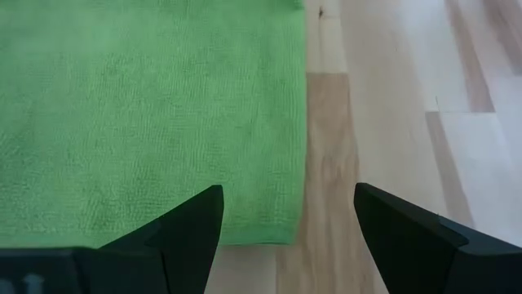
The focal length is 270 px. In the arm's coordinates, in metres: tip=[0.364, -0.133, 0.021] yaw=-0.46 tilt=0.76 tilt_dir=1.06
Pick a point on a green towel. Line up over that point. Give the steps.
Green towel: pixel (152, 102)
Spot straight below the gripper: (283, 205)
Error right in the picture ≈ -0.072 m
Error up in the picture ≈ 0.058 m
Picture right, in the arm's axes = (cos(yaw), sin(yaw)) = (cos(-0.46), sin(-0.46)) = (0.896, -0.444)
Picture up, in the arm's axes = (-sin(yaw), cos(yaw)) = (0.444, 0.896)
Move = error right × picture right + error up × picture up = -0.072 × (0.896, -0.444) + 0.058 × (0.444, 0.896) = (-0.039, 0.084) m
New position = tip + move = (0.364, -0.133) + (-0.039, 0.084) = (0.325, -0.049) m
Distance to move = √((-0.039)² + 0.084²) = 0.093 m
Lined up before moving (within 0.02 m)? 0.093 ≥ 0.02, so no
